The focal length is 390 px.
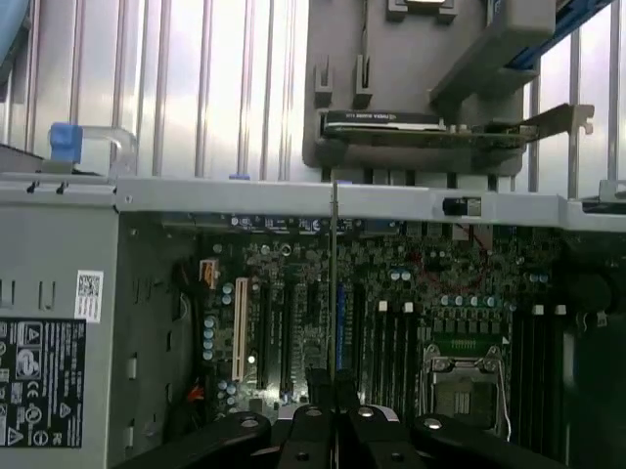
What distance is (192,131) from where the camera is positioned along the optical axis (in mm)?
357

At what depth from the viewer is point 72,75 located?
353 mm

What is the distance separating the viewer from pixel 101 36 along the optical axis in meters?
0.356

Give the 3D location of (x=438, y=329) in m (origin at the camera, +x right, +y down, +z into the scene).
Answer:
(0.112, 0.080, 0.340)

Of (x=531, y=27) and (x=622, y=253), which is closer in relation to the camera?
(x=531, y=27)

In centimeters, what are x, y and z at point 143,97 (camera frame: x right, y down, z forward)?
(-15.8, -13.3, 35.7)

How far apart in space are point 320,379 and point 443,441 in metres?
0.055

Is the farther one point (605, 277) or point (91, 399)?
point (605, 277)

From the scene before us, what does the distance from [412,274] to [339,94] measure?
17.8 cm

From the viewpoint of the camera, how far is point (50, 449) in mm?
189

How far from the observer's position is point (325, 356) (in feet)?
1.108

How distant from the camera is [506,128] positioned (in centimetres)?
32.3

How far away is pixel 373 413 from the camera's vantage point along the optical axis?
0.108 meters

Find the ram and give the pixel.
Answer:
(335,283)

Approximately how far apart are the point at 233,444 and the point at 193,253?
0.248 m

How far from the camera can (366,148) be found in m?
0.356

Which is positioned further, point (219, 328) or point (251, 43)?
point (251, 43)

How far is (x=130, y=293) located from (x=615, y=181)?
276 millimetres
